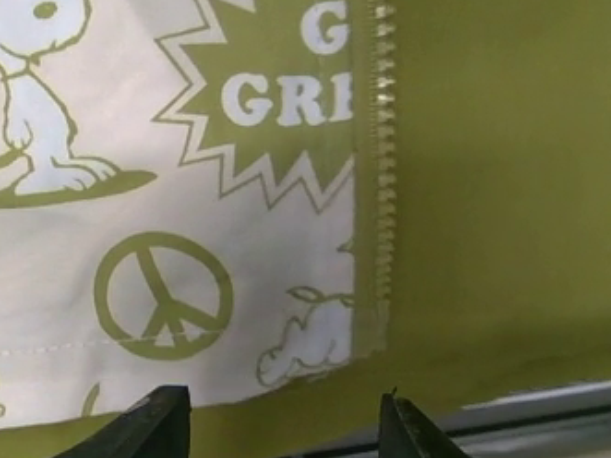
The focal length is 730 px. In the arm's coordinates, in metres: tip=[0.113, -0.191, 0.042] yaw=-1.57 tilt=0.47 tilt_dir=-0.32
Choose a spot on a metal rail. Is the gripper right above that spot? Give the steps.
Metal rail: pixel (549, 421)
Going straight down, the gripper lands at: (264, 344)
Offset right in the image ≈ 0.082 m
Offset up in the image ≈ -0.035 m
Image right, in the arm's axes = (cos(yaw), sin(yaw)) = (cos(-1.57), sin(-1.57)) = (0.001, -1.000)
Image up, in the arm's axes = (-sin(yaw), cos(yaw)) = (1.000, 0.001)
Move = offset right × image right + offset up × image up = 0.082 × (0.001, -1.000) + (-0.035) × (1.000, 0.001) = (-0.035, -0.082) m
Target = tip + move = (0.113, -0.191) + (-0.035, -0.082) = (0.078, -0.273) m
Length of the move = √((-0.035)² + (-0.082)²) = 0.089 m
Lined up (within 0.02 m)? 0.089 ≥ 0.02, so no
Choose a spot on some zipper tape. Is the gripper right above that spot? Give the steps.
Zipper tape: pixel (373, 117)
Going straight down, the gripper lands at: (264, 344)
Offset right in the image ≈ 0.024 m
Offset up in the image ≈ 0.053 m
Image right, in the arm's axes = (cos(yaw), sin(yaw)) = (cos(-1.57), sin(-1.57)) = (0.001, -1.000)
Image up, in the arm's axes = (-sin(yaw), cos(yaw)) = (1.000, 0.001)
Move = offset right × image right + offset up × image up = 0.024 × (0.001, -1.000) + 0.053 × (1.000, 0.001) = (0.053, -0.024) m
Target = tip + move = (0.113, -0.191) + (0.053, -0.024) = (0.166, -0.215) m
Length of the move = √(0.053² + (-0.024)²) = 0.058 m
Lined up (within 0.02 m)? 0.058 ≥ 0.02, so no
